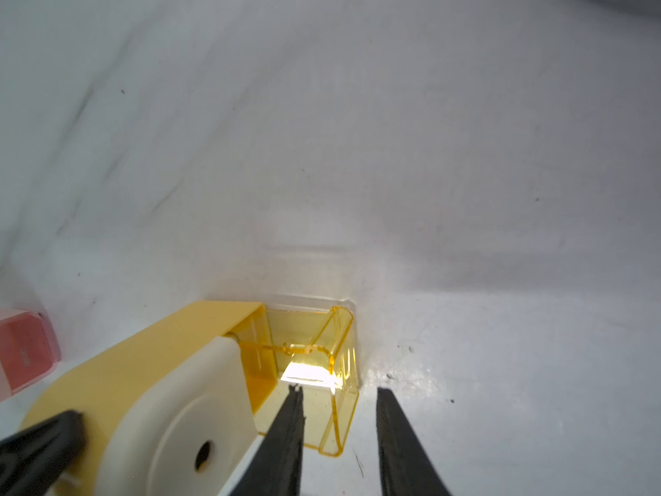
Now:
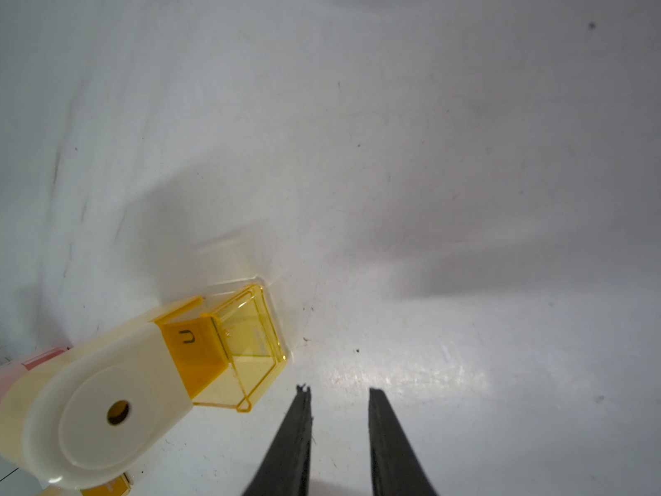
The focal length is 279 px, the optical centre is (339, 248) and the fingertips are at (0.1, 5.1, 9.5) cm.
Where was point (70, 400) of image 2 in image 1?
[159, 444]
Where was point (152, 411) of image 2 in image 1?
[229, 451]
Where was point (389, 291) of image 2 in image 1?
[515, 353]
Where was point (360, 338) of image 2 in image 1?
[460, 389]
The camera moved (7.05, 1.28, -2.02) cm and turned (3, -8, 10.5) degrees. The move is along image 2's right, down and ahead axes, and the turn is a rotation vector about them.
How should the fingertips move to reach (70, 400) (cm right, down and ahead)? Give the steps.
Match in image 1: (159, 444)
Lens distortion: small
Without the rotation = (159, 444) rotated by (-3, 8, -10.5) degrees = (241, 478)
Shift in x = 241 - 70 = 171 px
Pixels from centre = 241 - 339 = -98 px
Depth = (focal length × move right - pixels from centre × move ahead) / shift = (279 × 7.05 - (-98) × (-2.02)) / 171 = (1966.95 - 197.96) / 171 = 1768.99 / 171 = 10.3 cm
Right of the camera ≈ -10.0 cm
Down from the camera ≈ 5.2 cm
From the fingertips = (right, down, depth) - fingertips = (-10.0, 5.2, 10.3) - (0.1, 5.1, 9.5) = (-10.1, 0.1, 0.8) cm
Would closing now pinch that exact spot? no
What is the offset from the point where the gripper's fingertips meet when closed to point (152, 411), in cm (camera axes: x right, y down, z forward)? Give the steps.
Match in image 1: (229, 451)
Lens distortion: small
Without the rotation = (229, 451) rotated by (-3, 8, -10.5) degrees = (308, 480)
Shift in x = 308 - 152 = 156 px
Pixels from centre = 308 - 339 = -31 px
Depth = (focal length × move right - pixels from centre × move ahead) / shift = (279 × 7.05 - (-31) × (-2.02)) / 156 = (1966.95 - 62.62) / 156 = 1904.33 / 156 = 12.2 cm
Right of the camera ≈ -8.2 cm
Down from the camera ≈ 6.7 cm
From the fingertips = (right, down, depth) - fingertips = (-8.2, 6.7, 12.2) - (0.1, 5.1, 9.5) = (-8.3, 1.6, 2.7) cm
Would closing now pinch that exact spot? no
